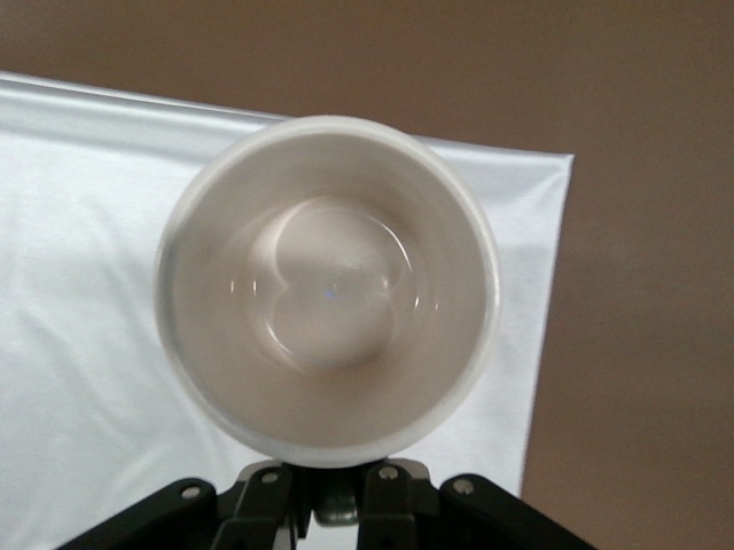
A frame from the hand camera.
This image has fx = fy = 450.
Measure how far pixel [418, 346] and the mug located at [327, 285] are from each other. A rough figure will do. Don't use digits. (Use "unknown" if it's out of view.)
two inches
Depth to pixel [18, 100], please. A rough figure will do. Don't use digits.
twelve inches
